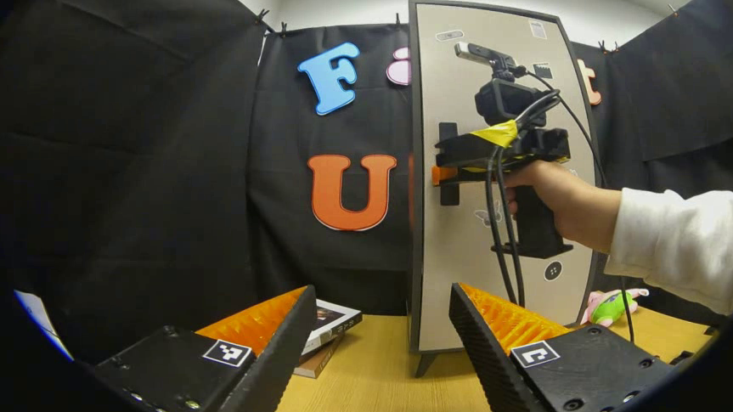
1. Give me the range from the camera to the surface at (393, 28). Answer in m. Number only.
0.950
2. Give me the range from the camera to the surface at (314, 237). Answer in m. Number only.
0.899
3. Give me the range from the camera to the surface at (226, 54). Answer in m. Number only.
0.763
